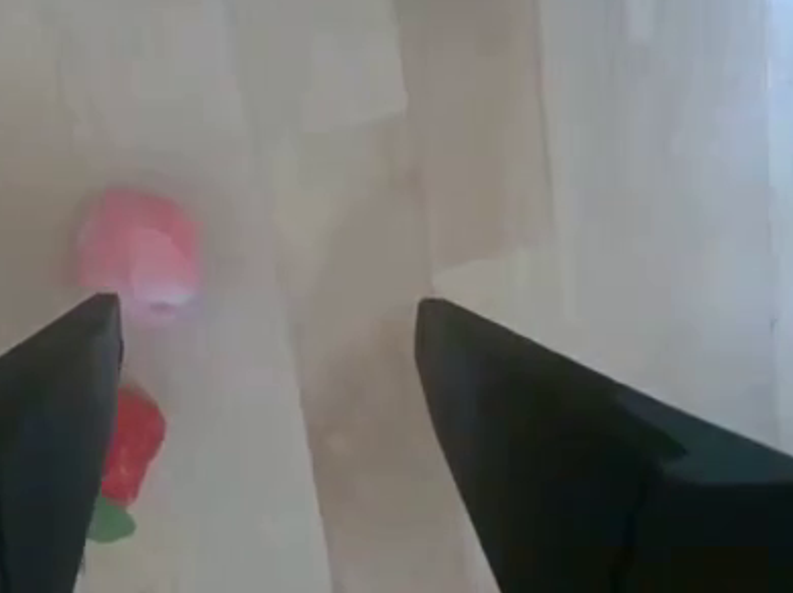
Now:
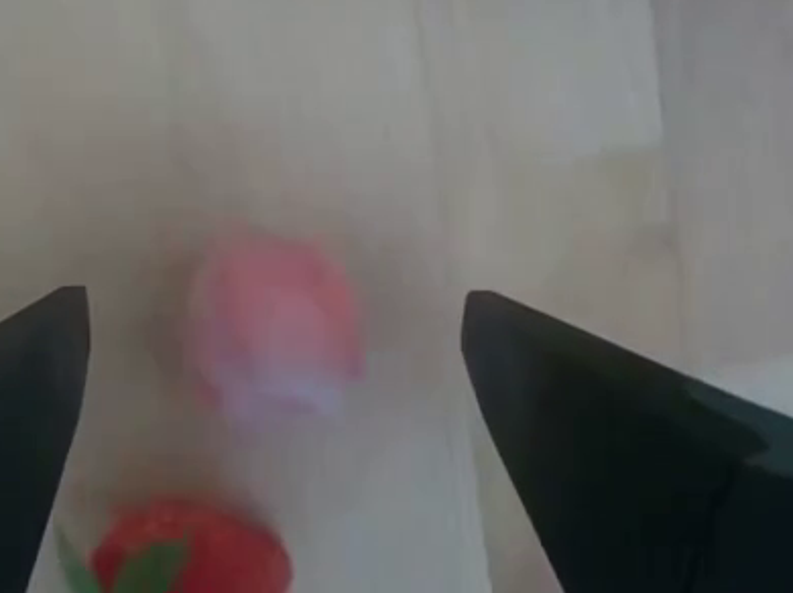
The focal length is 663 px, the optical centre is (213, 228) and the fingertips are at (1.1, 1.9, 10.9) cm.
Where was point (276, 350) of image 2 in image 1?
[150, 271]
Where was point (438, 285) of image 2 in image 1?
[258, 223]
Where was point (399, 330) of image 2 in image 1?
[233, 255]
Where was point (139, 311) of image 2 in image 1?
[44, 248]
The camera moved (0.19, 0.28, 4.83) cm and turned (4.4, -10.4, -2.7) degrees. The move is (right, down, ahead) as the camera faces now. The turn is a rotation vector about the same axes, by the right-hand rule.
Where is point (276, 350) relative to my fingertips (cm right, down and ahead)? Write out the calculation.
Match in image 1: (150, 271)
Lens distortion: small
Corrected for the turn = (150, 271) rotated by (-4.4, 10.4, 2.7) degrees = (267, 322)
Disparity in y = 322 - 350 = -28 px
Pixels from centre = 322 - 228 = 94 px
Depth = (focal length * move down - pixels from centre * move ahead) / disparity = (663 * 0.28 - 94 * 4.83) / (-28) = (185.64 - 454.02) / (-28) = -268.38 / (-28) = 9.6 cm
Right of the camera = (x - centre x) * depth / focal length = (276 - 213) * 9.6 / 663 = 0.9 cm
Down from the camera = (y - centre y) * depth / focal length = (350 - 228) * 9.6 / 663 = 1.8 cm
From the fingertips = (right, down, depth) - fingertips = (0.9, 1.8, 9.6) - (1.1, 1.9, 10.9) = (-0.2, -0.1, -1.3) cm
Between the fingers? yes
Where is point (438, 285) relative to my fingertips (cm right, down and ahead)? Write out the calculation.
Match in image 1: (258, 223)
Lens distortion: small
Corrected for the turn = (258, 223) rotated by (-4.4, 10.4, 2.7) degrees = (381, 280)
Disparity in x = 381 - 438 = -57 px
Pixels from centre = 381 - 213 = 168 px
Depth = (focal length * move right - pixels from centre * move ahead) / disparity = (663 * 0.19 - 168 * 4.83) / (-57) = (125.97 - 811.44) / (-57) = -685.47 / (-57) = 12.0 cm
Right of the camera = (x - centre x) * depth / focal length = (438 - 213) * 12.0 / 663 = 4.1 cm
Down from the camera = (y - centre y) * depth / focal length = (285 - 228) * 12.0 / 663 = 1.0 cm
From the fingertips = (right, down, depth) - fingertips = (4.1, 1.0, 12.0) - (1.1, 1.9, 10.9) = (3.0, -0.9, 1.1) cm
Between the fingers? maybe
